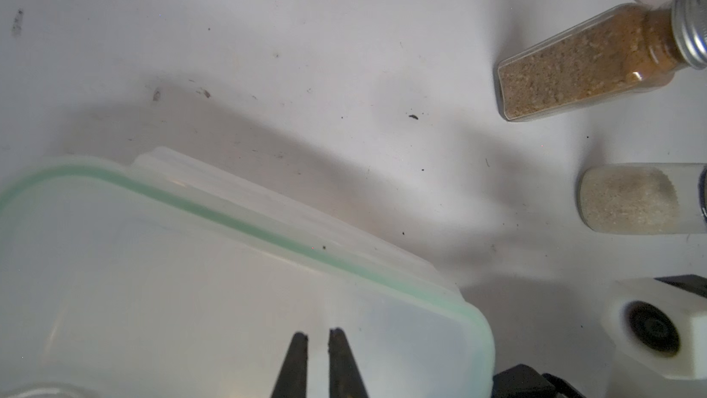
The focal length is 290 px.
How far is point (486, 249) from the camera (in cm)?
23.2
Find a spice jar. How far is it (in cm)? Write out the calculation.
Position in the image: (623, 51)
Edges: (604, 12), (627, 90)
Apparent size = √((627 − 604)² + (90 − 12)²) = 81 px
True size ≈ 4.9 cm
Distance = focal length × true size / apparent size = 290 × 4.9 / 81 = 17.5 cm
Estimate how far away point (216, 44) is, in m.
0.17
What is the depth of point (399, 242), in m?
0.20
